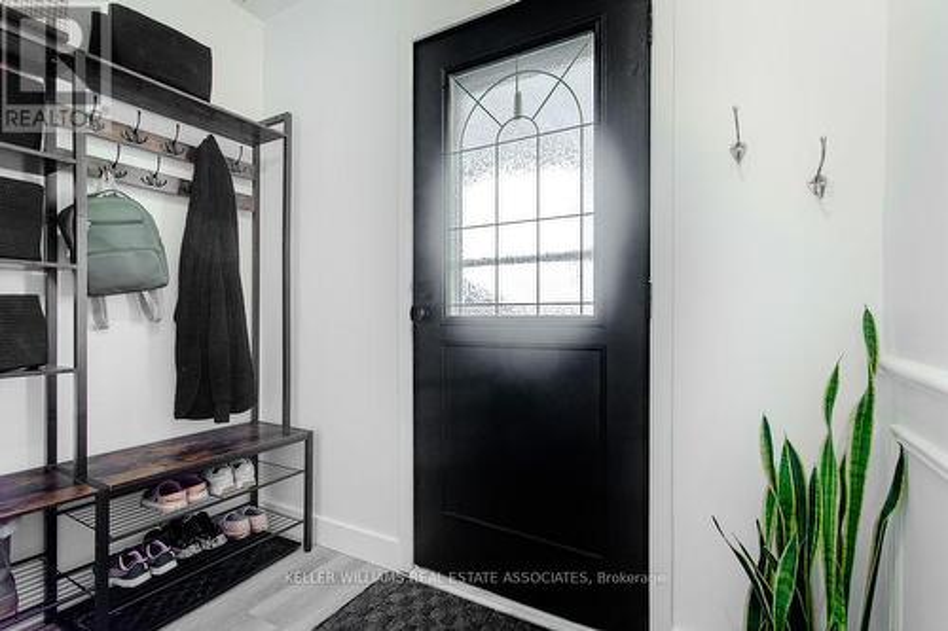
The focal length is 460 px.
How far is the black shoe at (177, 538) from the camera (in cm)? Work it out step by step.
Edges: (150, 539), (190, 518)
Physical span across the view ≈ 18.5 cm
Apparent span = sqrt((190 - 150)^2 + (539 - 518)^2) = 45 px
Depth = focal length * physical span / apparent span = 460 * 18.5 / 45 = 189.1 cm
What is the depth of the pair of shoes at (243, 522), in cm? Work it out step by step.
Edges: (221, 530), (268, 515)
Physical span across the view ≈ 22.2 cm
Apparent span = sqrt((268 - 221)^2 + (530 - 515)^2) = 49 px
Depth = focal length * physical span / apparent span = 460 * 22.2 / 49 = 208.4 cm
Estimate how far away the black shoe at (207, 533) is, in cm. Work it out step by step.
Edges: (198, 512), (216, 548)
Physical span across the view ≈ 17.2 cm
Apparent span = sqrt((216 - 198)^2 + (548 - 512)^2) = 40 px
Depth = focal length * physical span / apparent span = 460 * 17.2 / 40 = 197.8 cm
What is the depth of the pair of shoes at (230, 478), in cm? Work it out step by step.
Edges: (207, 485), (255, 470)
Physical span across the view ≈ 20.6 cm
Apparent span = sqrt((255 - 207)^2 + (485 - 470)^2) = 50 px
Depth = focal length * physical span / apparent span = 460 * 20.6 / 50 = 189.5 cm
